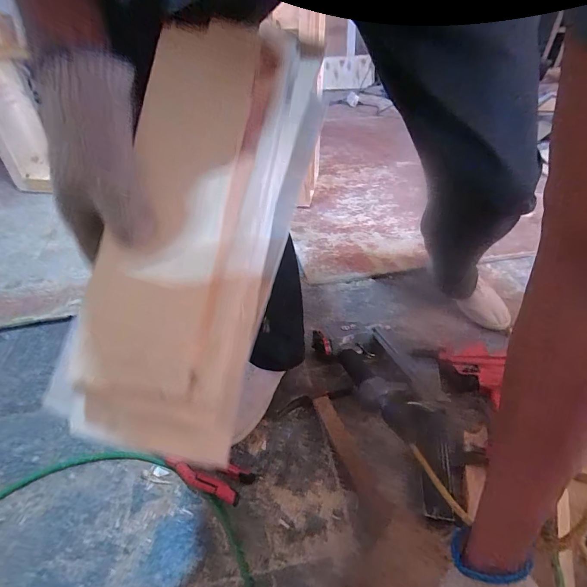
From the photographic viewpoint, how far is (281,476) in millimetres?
524

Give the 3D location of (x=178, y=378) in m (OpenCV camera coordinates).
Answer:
(-0.075, 0.055, 0.224)

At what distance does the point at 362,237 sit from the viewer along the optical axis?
3.411 feet

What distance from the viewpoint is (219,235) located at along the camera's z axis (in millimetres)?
240

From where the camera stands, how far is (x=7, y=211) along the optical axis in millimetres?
1058

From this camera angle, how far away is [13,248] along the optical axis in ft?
3.028

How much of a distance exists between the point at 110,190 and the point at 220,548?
1.520 ft

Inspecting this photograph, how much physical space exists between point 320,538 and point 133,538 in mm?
252

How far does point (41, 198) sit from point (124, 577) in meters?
1.127

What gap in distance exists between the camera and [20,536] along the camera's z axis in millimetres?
466

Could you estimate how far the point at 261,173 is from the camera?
9.69 inches

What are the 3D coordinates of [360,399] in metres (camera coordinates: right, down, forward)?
(0.122, 0.194, 0.633)

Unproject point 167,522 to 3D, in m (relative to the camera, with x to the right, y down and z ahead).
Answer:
(-0.176, 0.318, 0.478)

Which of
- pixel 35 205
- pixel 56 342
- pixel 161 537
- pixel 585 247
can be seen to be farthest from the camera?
pixel 35 205

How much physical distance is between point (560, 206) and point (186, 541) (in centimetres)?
55.7

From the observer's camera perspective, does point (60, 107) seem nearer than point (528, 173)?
Yes

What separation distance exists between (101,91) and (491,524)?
44.4 centimetres

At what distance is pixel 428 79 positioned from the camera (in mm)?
417

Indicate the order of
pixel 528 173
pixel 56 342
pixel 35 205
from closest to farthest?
pixel 528 173
pixel 56 342
pixel 35 205

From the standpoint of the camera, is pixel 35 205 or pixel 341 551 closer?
pixel 341 551

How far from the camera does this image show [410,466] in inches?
20.78

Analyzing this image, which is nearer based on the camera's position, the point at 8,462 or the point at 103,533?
the point at 103,533

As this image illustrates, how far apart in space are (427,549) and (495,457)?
22.3cm
